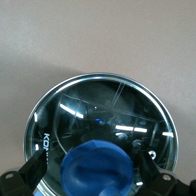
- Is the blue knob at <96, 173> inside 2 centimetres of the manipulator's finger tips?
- Nope.
